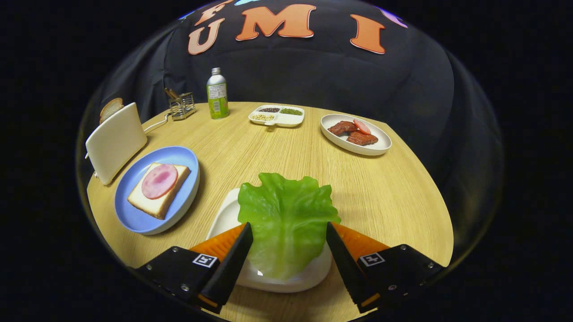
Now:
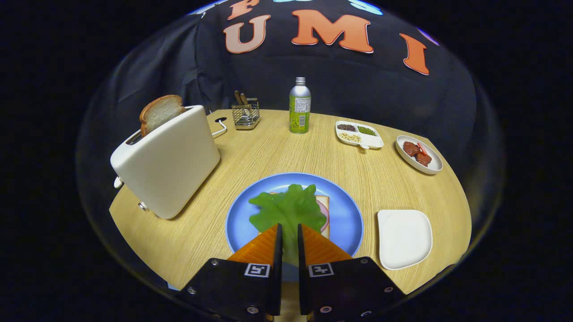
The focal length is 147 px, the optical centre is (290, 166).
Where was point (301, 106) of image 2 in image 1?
[214, 93]
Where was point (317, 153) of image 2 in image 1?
[218, 133]
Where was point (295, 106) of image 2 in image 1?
[209, 93]
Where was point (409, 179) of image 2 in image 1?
[323, 157]
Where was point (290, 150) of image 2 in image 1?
[197, 132]
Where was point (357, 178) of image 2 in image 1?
[240, 154]
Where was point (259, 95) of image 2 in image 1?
hidden
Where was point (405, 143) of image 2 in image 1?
[340, 122]
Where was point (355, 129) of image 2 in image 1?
[278, 110]
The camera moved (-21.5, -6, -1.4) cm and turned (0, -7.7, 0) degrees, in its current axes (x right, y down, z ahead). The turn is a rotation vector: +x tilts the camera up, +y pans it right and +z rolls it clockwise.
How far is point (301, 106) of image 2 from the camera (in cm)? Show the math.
Same point in image 1: (214, 93)
Lens distortion: too large to triangulate
Depth by eye ≈ 39.3 cm
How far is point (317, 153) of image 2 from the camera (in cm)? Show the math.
Same point in image 1: (218, 133)
Lens distortion: too large to triangulate
Depth by eye ≈ 38.6 cm
